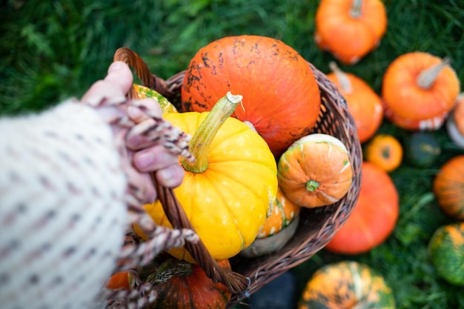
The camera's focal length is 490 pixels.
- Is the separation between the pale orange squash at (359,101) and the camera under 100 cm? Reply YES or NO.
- YES
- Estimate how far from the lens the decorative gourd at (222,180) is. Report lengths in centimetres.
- about 42.7 cm
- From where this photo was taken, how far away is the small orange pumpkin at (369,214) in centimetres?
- about 64.7 cm
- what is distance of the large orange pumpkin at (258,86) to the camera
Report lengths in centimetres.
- about 49.1 cm
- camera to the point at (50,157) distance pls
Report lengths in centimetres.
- about 29.5 cm
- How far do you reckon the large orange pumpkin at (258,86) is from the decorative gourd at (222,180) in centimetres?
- about 11.6 cm
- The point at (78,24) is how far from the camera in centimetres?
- about 77.5 cm
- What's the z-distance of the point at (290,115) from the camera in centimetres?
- about 50.3 cm
